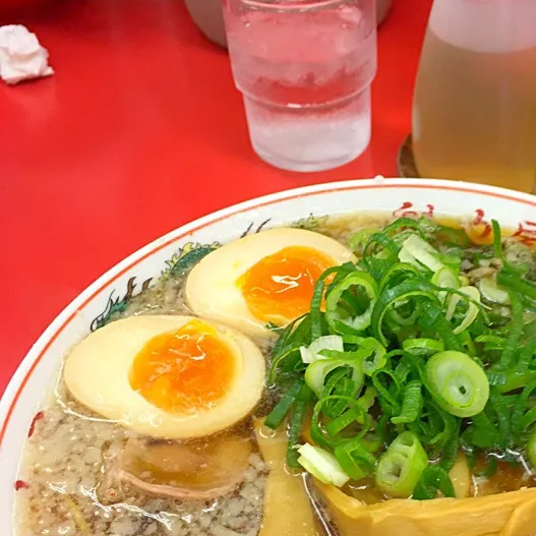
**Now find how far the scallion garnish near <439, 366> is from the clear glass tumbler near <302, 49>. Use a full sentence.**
The distance of the clear glass tumbler near <302, 49> from the scallion garnish near <439, 366> is about 7.2 inches.

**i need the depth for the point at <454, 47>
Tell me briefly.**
The point at <454, 47> sits 17.2 inches from the camera.

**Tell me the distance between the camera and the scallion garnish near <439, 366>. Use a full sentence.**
The distance between the lens and the scallion garnish near <439, 366> is 14.0 inches.

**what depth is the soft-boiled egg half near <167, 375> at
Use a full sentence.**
The soft-boiled egg half near <167, 375> sits 15.2 inches from the camera.

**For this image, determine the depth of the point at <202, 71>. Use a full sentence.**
Seen from the camera, the point at <202, 71> lies at a depth of 22.7 inches.

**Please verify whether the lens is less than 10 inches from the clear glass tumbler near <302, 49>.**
no

